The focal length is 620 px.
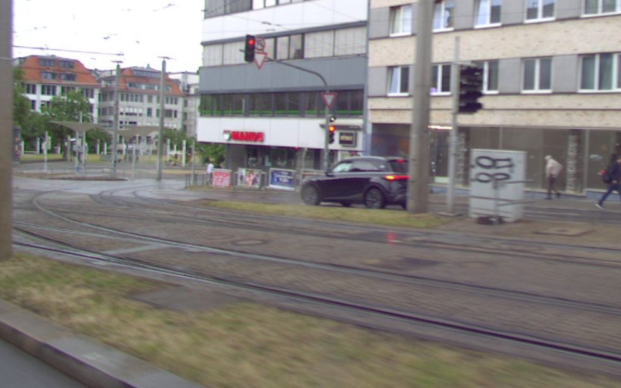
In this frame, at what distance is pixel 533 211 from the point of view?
13.0 metres

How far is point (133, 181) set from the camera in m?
59.8

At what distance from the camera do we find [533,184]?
12867mm

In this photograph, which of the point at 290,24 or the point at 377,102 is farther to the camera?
the point at 290,24

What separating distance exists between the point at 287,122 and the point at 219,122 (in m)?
6.65

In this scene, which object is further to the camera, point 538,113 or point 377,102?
point 377,102

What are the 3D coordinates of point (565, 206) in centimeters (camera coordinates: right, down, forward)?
(854, 44, 2008)

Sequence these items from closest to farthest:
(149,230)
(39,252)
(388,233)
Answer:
(39,252), (388,233), (149,230)

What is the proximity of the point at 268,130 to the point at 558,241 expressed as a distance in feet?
88.5

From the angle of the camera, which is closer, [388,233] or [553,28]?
[388,233]

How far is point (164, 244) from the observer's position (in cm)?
1129

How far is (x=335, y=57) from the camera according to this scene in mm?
31848

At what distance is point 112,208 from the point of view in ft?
68.2

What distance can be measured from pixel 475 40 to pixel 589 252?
701 inches

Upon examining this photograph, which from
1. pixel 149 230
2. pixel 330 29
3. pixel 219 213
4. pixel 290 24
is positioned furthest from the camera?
pixel 290 24

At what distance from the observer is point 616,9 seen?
67.7 feet

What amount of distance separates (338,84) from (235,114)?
9.43 meters

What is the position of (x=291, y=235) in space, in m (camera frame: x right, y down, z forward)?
(-0.33, 0.76, 12.03)

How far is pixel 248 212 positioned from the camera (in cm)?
1858

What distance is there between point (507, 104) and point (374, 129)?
776 cm

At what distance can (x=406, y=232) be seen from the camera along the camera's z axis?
486 inches

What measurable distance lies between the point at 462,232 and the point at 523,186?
7.09 feet

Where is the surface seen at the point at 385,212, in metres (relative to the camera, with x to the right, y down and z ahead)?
(1.90, 0.45, 15.71)
